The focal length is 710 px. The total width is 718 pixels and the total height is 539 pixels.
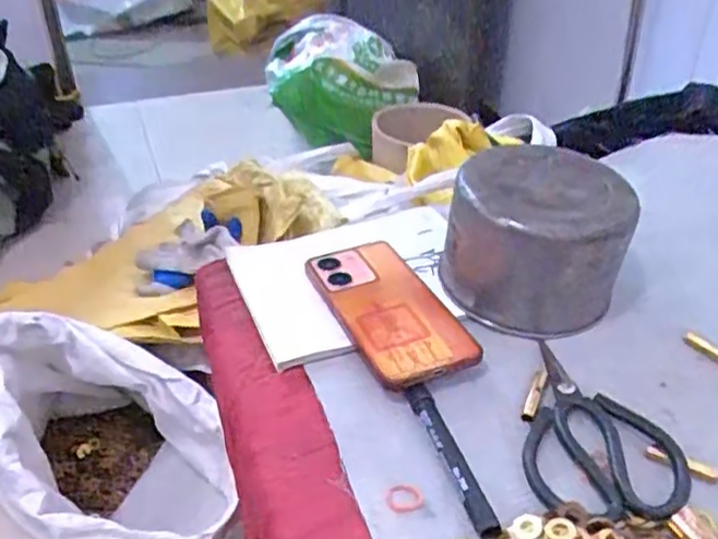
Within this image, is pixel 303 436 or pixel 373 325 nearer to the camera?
pixel 303 436

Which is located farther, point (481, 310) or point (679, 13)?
point (679, 13)

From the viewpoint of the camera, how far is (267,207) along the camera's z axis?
1078 mm

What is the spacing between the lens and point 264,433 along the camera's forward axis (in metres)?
0.456

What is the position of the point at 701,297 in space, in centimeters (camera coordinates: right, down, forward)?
(26.2, 2.1, 54.4)

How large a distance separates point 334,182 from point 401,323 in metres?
0.677

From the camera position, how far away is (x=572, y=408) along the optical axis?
1.532 feet

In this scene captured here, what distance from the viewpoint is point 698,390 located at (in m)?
0.486

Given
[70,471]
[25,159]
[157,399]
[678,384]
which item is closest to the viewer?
[678,384]

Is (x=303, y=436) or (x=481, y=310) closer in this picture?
(x=303, y=436)

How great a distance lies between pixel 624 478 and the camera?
0.420 metres

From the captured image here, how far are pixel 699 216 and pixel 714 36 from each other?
0.516 meters

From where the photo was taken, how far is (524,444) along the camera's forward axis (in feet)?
1.463

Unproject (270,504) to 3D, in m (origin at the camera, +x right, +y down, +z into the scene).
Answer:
(-0.053, 0.140, 0.424)

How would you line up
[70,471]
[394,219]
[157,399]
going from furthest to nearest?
[70,471] > [157,399] > [394,219]

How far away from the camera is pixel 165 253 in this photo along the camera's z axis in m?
0.965

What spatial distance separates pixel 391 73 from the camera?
4.306ft

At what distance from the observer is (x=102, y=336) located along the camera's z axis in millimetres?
730

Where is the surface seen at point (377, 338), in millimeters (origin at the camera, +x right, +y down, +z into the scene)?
(12, 48, 492)

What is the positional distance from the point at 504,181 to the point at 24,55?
3.161ft

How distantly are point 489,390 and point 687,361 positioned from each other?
0.487ft

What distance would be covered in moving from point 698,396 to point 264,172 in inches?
30.24
